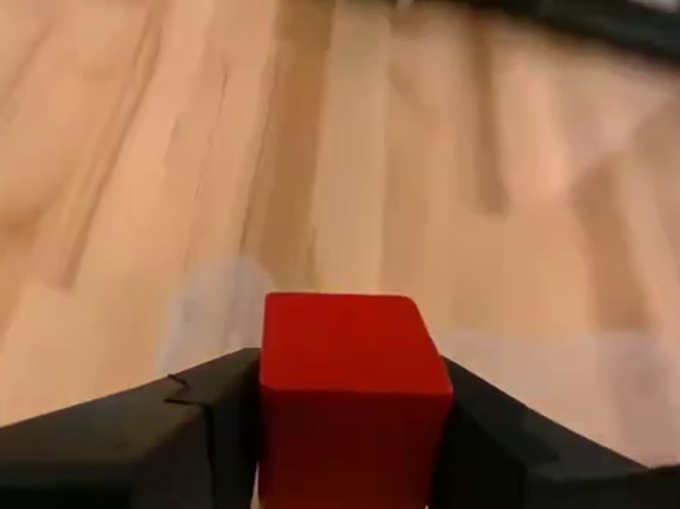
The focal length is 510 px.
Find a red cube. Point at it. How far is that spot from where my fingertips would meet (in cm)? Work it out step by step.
Where the fingertips would meet: pixel (331, 372), depth ≈ 11.0 cm
Red cube: pixel (345, 407), depth ≈ 8.1 cm
Forward = object depth - fingertip depth = 8.1 - 11.0 = -2.9 cm
Right of the fingertips ≈ 0.0 cm
Down from the fingertips ≈ 0.1 cm
Straight-line distance = √(forward² + right² + down²) = √((-2.9)² + 0.0² + 0.1²) = 2.9 cm
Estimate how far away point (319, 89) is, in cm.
34.1
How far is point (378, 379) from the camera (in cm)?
8.3
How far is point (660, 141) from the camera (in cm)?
39.8
